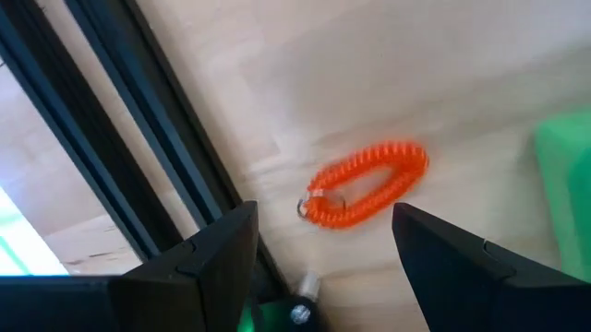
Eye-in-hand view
[INFO] pre-approach gripper alignment for the black frame rail seen at [114, 151] (mm; count left and up as positive): +116, +6
[INFO] depth to the black frame rail seen at [114, 151] (mm): 171
